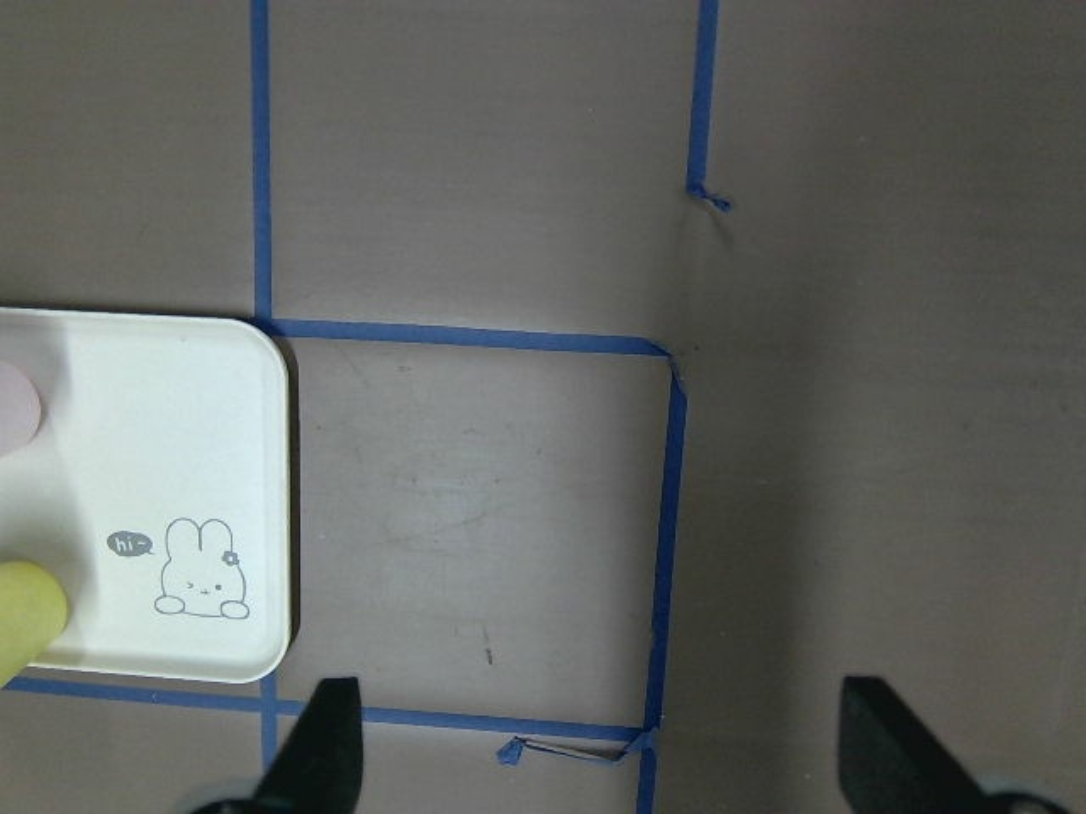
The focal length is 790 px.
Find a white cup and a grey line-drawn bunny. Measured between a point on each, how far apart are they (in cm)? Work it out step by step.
White cup: pixel (21, 406), depth ≈ 44.8 cm
Grey line-drawn bunny: pixel (201, 572), depth ≈ 48.3 cm
Gap in the image plane ≈ 13.5 cm
Depth gap = 48.3 - 44.8 = 3.5 cm
Distance = √(gap in the image plane² + depth gap²) = √(13.5² + 3.5²) = 13.9 cm
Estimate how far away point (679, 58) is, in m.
0.416
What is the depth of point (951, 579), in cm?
45.7
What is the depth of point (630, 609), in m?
0.473
